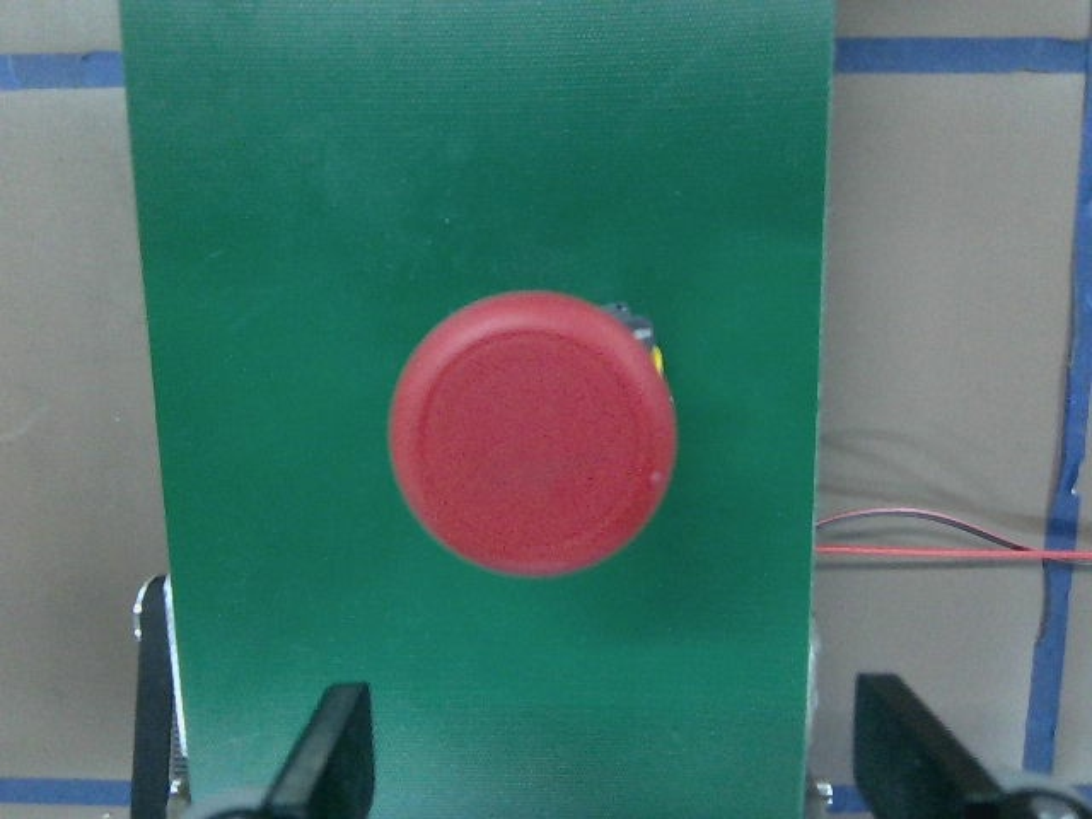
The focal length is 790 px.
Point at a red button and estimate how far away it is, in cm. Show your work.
Position in the image: (533, 413)
Opposite edges: (389, 433), (674, 433)
Size in the image = 674 - 389 = 285 px
True size ~ 5.0 cm
Distance = focal length * true size / size in the image = 790 * 5.0 / 285 = 13.9 cm
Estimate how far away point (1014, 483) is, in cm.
24.8
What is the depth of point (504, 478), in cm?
13.6
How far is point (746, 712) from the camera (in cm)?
18.4
